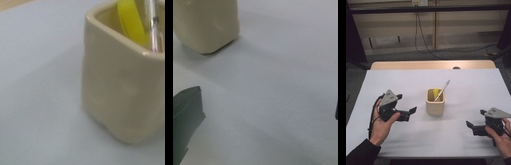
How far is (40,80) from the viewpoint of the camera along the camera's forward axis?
0.952 ft

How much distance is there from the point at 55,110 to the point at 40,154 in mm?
53

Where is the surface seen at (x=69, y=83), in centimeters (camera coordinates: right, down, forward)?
(-1.6, 0.1, 29.0)

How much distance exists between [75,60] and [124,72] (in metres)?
0.15

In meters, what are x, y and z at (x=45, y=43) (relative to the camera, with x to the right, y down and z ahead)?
(-0.052, -0.055, 0.345)

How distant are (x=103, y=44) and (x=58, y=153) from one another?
0.11 metres

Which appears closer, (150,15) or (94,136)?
(150,15)

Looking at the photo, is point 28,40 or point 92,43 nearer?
point 92,43

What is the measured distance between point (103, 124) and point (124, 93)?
0.230 feet

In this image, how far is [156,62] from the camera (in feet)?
0.52

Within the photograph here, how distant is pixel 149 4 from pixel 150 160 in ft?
0.45

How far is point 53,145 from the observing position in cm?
22.9

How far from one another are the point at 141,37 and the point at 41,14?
0.24 meters

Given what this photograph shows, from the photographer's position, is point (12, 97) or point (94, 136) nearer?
point (94, 136)

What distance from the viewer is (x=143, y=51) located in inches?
6.20

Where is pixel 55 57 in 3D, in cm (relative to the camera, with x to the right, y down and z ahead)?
(-3.5, -3.4, 32.4)

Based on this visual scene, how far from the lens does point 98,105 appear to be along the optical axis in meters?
0.23

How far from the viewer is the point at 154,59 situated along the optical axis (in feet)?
0.51

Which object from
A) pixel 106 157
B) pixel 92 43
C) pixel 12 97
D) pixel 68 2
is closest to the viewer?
pixel 92 43

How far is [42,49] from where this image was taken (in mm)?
335

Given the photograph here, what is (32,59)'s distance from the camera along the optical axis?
31.9 centimetres

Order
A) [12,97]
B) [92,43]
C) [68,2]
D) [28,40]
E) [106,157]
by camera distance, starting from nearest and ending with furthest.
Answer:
1. [92,43]
2. [106,157]
3. [12,97]
4. [28,40]
5. [68,2]

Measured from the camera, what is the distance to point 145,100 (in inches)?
7.23
